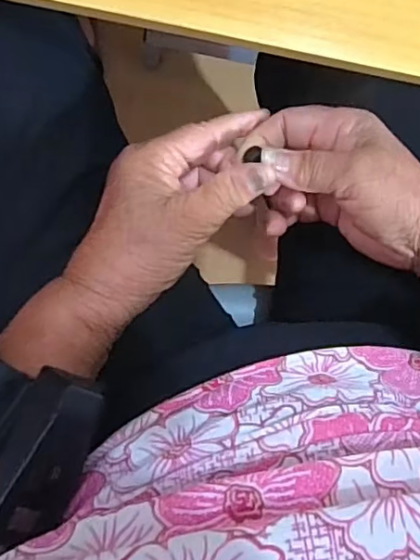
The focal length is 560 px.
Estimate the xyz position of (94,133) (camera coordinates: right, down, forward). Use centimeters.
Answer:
(-7.8, -10.0, 37.4)

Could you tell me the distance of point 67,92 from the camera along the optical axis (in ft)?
1.140

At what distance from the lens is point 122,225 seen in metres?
0.296

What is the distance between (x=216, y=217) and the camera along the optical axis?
0.303 metres

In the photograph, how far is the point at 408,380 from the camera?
0.262 m

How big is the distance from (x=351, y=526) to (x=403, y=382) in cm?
10.1

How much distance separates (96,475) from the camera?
0.260 meters

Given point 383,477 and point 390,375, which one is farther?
point 390,375

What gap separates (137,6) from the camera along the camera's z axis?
310 mm

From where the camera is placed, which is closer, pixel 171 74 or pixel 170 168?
pixel 170 168

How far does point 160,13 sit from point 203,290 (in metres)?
0.187

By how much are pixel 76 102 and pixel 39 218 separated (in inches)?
3.12

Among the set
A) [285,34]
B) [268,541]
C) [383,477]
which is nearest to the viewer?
[268,541]

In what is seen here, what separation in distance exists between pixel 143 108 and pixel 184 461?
67.3 cm

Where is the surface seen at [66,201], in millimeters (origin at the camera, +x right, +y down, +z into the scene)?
(-90, -50, 354)

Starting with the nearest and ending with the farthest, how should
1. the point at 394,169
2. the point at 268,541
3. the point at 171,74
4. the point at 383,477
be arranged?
the point at 268,541 → the point at 383,477 → the point at 394,169 → the point at 171,74

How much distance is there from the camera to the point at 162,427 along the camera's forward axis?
0.259 m

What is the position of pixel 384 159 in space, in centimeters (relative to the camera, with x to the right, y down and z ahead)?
(9.4, -6.5, 28.9)

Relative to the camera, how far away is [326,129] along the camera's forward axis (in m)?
0.313

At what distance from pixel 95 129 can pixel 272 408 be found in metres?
0.229

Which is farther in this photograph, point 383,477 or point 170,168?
point 170,168

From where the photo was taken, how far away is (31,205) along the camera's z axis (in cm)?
33.7

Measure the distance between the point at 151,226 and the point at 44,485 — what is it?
0.127 meters
